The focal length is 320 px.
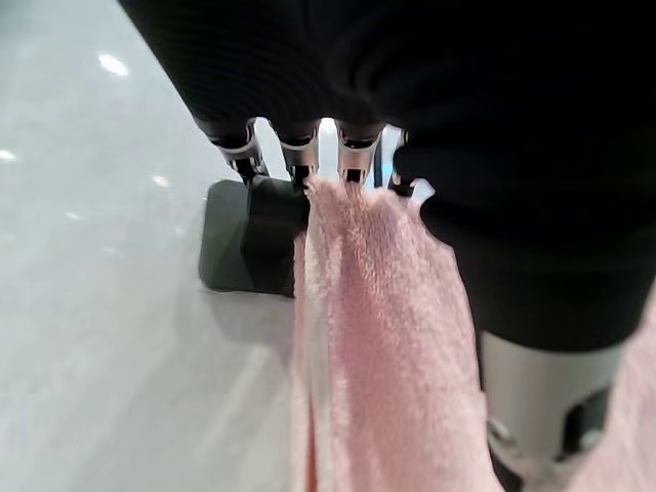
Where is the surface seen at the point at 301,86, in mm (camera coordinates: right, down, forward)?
(-8, -43, 77)

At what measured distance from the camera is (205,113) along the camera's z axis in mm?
97

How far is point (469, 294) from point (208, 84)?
0.262 ft

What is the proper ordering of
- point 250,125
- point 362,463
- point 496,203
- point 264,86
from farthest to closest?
point 362,463 → point 250,125 → point 264,86 → point 496,203

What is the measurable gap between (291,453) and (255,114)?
180 mm

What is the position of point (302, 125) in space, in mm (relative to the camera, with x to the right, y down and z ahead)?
(-12, -52, 119)

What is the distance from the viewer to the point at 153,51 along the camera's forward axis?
7.4 centimetres

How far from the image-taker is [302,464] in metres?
0.17

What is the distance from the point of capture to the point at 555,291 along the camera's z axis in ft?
0.17

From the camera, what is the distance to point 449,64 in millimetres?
46

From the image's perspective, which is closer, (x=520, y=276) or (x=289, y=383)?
(x=520, y=276)

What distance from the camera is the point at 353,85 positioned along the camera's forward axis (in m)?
0.06

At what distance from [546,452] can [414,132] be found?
0.07 m

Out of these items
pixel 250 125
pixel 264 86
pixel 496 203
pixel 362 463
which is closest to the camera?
pixel 496 203

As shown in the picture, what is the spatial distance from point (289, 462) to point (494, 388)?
0.519ft

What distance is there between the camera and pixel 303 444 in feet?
0.58

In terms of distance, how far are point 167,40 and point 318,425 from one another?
0.17 meters

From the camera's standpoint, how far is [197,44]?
0.07 m

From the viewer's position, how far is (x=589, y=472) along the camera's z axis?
0.620ft

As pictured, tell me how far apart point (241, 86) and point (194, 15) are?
0.02m

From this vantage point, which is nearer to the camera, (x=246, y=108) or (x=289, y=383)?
(x=246, y=108)

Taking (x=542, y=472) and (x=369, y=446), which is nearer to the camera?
(x=542, y=472)

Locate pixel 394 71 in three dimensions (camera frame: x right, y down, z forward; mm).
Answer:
(10, -32, 52)
